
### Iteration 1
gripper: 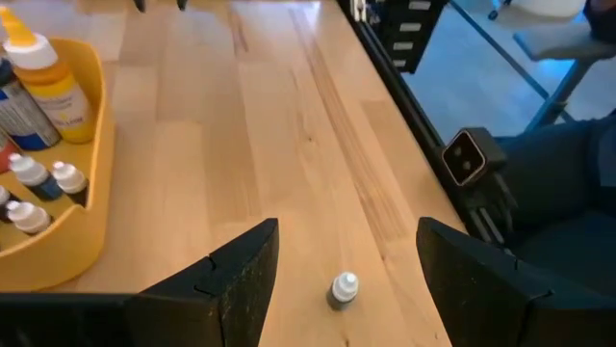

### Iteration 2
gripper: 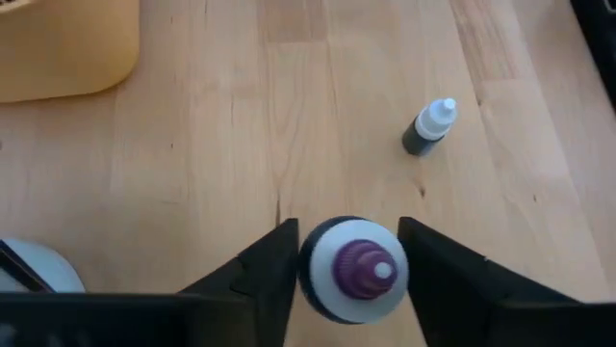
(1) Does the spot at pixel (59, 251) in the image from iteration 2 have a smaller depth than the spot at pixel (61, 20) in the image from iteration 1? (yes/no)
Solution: Yes.
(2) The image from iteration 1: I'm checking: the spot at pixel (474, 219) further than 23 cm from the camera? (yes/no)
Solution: Yes.
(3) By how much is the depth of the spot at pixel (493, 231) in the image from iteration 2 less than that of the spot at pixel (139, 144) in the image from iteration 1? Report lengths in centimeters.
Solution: 11.8 cm.
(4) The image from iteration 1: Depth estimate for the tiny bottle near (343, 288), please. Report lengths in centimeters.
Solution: 22.7 cm.
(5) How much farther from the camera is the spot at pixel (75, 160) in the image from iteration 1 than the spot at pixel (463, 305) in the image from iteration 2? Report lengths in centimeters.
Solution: 22.6 cm.
